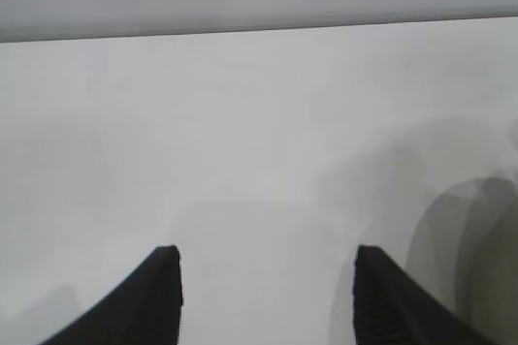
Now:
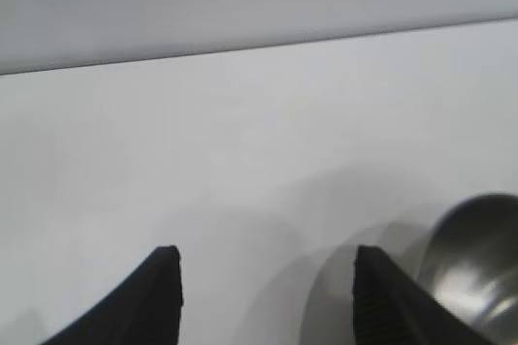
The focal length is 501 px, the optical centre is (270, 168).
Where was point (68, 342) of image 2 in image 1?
on the gripper
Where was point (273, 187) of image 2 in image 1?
[294, 195]
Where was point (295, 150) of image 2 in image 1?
[323, 153]
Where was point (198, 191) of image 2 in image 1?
[205, 194]
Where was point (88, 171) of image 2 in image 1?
[76, 163]
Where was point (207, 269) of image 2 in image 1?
[207, 289]
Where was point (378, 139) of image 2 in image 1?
[422, 146]
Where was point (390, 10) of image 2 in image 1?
out of view
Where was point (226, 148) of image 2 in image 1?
[242, 146]
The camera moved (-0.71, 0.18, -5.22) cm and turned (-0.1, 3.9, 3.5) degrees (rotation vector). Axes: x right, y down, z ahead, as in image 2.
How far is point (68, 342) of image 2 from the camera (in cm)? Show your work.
Match in image 1: it moves with the camera, so can't triangulate
Depth by eye ≈ 7.9 cm
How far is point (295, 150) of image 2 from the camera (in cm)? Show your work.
Match in image 1: (323, 153)
Lens distortion: small
Corrected for the turn = (323, 153) rotated by (0.1, -3.9, -3.5) degrees = (288, 150)
Parallax in x = 288 - 295 = -7 px, too small to triangulate
Depth by eye ≈ 38.4 cm
